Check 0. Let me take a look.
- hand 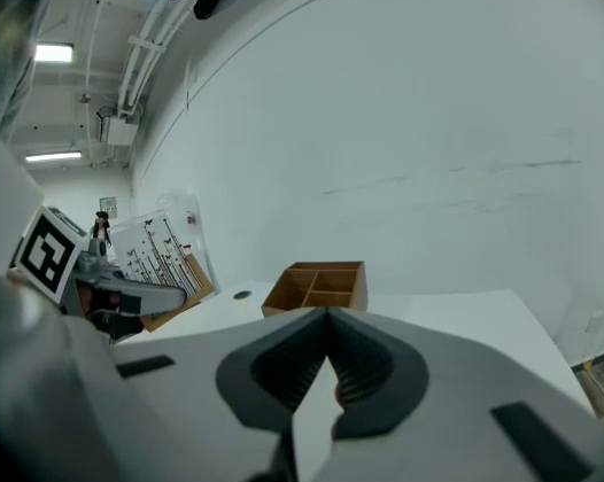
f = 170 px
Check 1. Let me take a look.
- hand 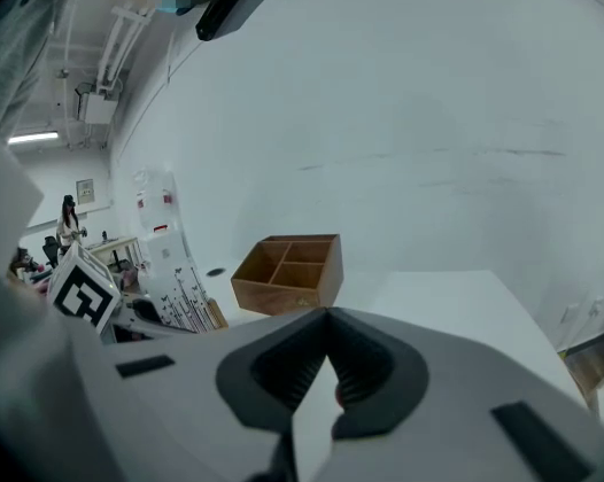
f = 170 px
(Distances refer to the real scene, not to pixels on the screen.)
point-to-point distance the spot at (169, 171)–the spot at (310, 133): 48.9 inches
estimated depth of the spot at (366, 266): 25.5 inches
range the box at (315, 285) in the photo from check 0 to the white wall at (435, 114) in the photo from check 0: 25.2 inches
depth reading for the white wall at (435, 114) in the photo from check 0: 14.7 inches
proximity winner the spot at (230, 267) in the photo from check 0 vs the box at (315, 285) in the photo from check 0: The box at (315, 285) in the photo from check 0
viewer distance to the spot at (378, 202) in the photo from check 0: 22.0 inches
